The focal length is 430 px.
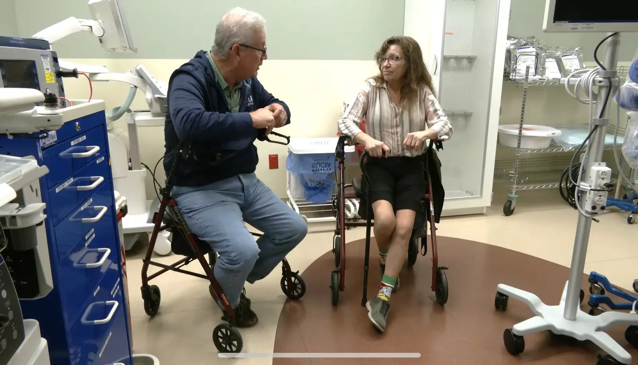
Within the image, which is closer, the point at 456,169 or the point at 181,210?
the point at 181,210

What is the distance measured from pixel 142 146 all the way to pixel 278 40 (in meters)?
1.28

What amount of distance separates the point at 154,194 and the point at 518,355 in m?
2.61

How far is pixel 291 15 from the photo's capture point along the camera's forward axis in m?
3.23

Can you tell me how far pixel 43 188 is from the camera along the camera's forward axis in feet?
3.04

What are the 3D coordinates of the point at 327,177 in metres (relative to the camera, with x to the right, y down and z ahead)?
(0.06, -0.04, 3.11)

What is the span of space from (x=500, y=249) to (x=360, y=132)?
4.38 feet

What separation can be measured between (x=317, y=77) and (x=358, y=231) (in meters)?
1.24

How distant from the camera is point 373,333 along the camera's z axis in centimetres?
187

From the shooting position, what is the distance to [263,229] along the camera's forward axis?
194 cm

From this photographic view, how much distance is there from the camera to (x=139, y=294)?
219 cm

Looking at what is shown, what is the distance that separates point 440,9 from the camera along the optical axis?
290 cm

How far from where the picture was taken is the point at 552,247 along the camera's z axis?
2809 millimetres

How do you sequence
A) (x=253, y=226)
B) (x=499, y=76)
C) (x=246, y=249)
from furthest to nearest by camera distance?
(x=499, y=76)
(x=253, y=226)
(x=246, y=249)

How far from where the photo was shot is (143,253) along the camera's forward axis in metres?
2.68

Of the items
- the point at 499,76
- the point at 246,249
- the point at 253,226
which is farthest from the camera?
the point at 499,76

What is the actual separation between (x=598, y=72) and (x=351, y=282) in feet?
4.80

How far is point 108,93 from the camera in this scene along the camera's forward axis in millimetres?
3033

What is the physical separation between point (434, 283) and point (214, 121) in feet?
4.10

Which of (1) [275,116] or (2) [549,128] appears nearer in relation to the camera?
(1) [275,116]

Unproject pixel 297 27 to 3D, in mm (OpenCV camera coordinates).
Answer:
(-164, -1169, 3262)

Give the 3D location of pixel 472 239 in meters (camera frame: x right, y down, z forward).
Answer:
(1.03, 0.39, 2.91)

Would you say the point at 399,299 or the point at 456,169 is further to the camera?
the point at 456,169
